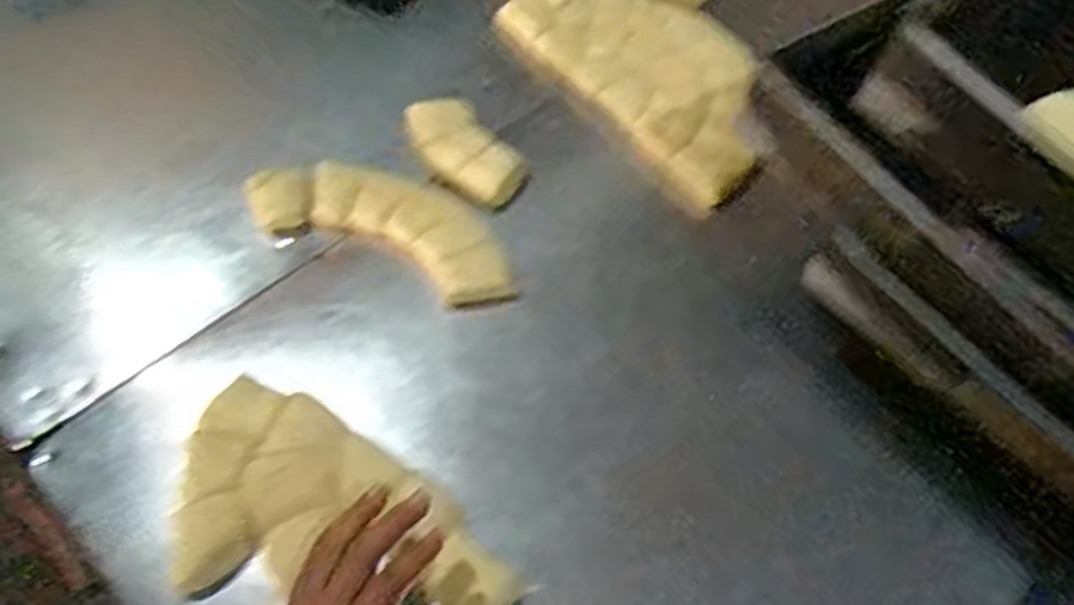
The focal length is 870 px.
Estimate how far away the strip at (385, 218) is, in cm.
75.6
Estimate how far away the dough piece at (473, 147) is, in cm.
80.5
